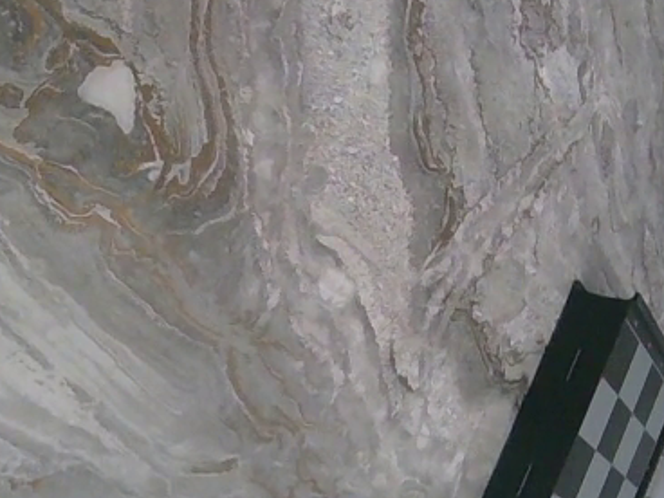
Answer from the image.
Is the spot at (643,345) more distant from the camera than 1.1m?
no
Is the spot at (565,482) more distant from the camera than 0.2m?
yes
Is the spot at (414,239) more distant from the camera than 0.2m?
yes
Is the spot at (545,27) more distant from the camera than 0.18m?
yes
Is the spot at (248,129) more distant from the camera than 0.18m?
yes
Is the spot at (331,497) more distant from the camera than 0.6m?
no
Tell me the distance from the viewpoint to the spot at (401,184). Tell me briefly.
In camera coordinates, the spot at (401,184) has a depth of 0.343m.
